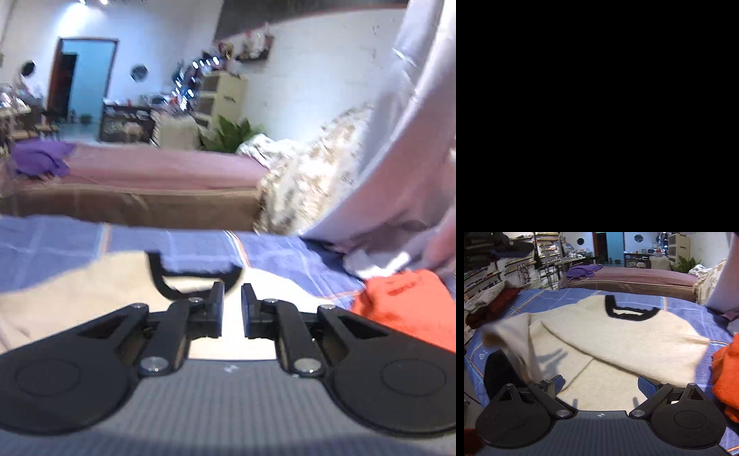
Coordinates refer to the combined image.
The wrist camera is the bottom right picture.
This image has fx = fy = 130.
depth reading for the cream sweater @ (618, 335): 30.3 cm.
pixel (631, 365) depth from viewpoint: 23.5 cm.
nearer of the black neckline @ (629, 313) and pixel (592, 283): The black neckline @ (629, 313).
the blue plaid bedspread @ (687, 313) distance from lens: 37.5 cm.
